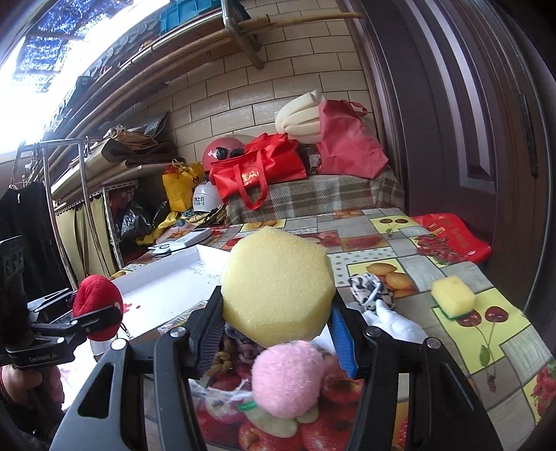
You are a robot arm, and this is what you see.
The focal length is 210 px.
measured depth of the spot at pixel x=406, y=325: 16 centimeters
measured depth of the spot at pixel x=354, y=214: 65 centimeters
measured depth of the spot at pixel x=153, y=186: 128 centimeters
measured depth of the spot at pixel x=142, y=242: 119 centimeters
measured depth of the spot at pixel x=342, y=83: 93 centimeters
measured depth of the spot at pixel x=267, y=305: 10 centimeters
